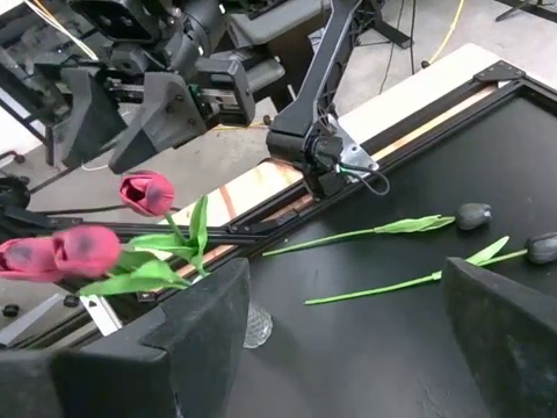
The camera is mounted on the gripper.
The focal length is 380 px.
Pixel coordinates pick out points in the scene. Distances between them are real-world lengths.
Operator: Please give distance of the spot at pixel (150, 128) from the spot at pixel (471, 95). Reply in plain English.
Robot: The spot at pixel (471, 95) lies at a distance from the spot at pixel (150, 128) of about 559 mm.
Operator: What's the depth to the spot at pixel (131, 42)? Reply in plain English.
Robot: The scene depth at the spot at pixel (131, 42) is 308 mm.
Operator: What's the range from the camera to the spot at pixel (471, 95)? Reply in plain English.
Robot: Measured from the camera, the spot at pixel (471, 95) is 620 mm away.
Operator: depth of the spot at pixel (351, 180)
Reply in plain English.
Robot: From where the picture was taken, the spot at pixel (351, 180) is about 602 mm away.
Operator: How far is the spot at pixel (436, 268) from where the picture was taken? Reply in plain English.
Robot: The distance between the camera and the spot at pixel (436, 268) comes out to 471 mm.
Operator: Please verify whether the lens is less than 500 mm from the spot at pixel (150, 128). Return a boolean.
Robot: True
Operator: Range to the spot at pixel (7, 300)? Reply in plain English.
Robot: Relative to the camera, the spot at pixel (7, 300) sits at a depth of 2146 mm.
Operator: Quick one: depth of the spot at pixel (435, 202)? Reply in plain English.
Robot: By my estimate, the spot at pixel (435, 202) is 531 mm from the camera.
